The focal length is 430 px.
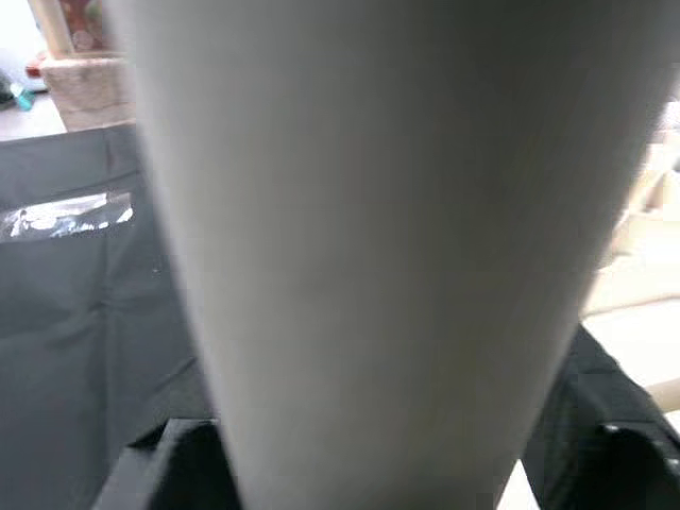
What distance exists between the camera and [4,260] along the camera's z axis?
28.4 cm

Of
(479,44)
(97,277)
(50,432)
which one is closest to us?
(479,44)

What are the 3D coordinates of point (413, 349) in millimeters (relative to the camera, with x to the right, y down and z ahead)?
(8, 11, 46)

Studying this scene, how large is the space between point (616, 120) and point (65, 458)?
0.722 ft

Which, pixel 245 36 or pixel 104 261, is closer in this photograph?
pixel 245 36

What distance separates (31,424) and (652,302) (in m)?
0.321

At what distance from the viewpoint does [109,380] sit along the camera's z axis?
0.207 metres

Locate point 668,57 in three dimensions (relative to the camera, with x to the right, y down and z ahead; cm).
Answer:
(2.8, -1.6, 3.6)

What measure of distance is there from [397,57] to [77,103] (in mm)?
964

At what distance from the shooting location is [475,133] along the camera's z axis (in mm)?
36

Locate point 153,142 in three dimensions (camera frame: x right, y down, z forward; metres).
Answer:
(-0.019, -0.011, 0.043)

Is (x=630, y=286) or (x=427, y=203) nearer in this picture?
(x=427, y=203)

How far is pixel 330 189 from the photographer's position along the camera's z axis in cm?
3.9

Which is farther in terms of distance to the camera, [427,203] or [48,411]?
[48,411]

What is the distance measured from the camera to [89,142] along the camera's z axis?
0.450 m

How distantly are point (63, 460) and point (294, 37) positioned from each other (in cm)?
20.9

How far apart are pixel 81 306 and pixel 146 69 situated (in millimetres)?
253

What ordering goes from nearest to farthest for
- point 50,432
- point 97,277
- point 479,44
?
1. point 479,44
2. point 50,432
3. point 97,277

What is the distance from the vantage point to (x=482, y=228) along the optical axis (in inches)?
1.56

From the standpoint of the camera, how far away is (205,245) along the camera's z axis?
46 mm

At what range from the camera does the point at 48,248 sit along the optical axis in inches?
11.60

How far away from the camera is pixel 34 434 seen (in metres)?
0.186

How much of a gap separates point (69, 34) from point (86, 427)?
867 mm
